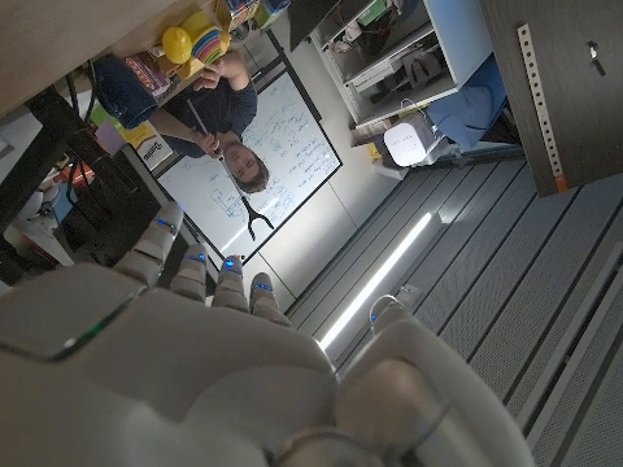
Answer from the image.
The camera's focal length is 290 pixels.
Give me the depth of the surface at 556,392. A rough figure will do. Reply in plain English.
I'd say 1.2 m.
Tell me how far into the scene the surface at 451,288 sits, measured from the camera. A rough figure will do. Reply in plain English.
The surface at 451,288 sits about 1.8 m away.
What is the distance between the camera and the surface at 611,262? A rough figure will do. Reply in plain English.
Close to 1.4 m.
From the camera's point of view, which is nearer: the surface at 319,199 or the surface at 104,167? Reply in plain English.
Going with the surface at 104,167.
